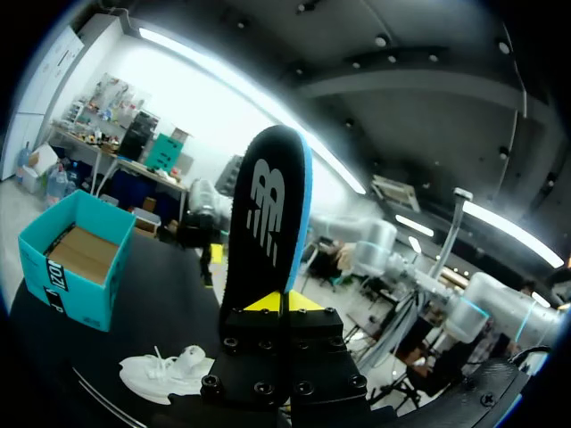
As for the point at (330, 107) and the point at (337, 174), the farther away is the point at (337, 174).
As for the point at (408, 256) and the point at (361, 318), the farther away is the point at (408, 256).
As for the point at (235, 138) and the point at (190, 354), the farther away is the point at (235, 138).
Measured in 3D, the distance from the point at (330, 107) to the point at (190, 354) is 4.0 m.
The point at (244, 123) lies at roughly 2.9 m from the camera.
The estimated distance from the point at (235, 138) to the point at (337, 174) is 2.7 m.
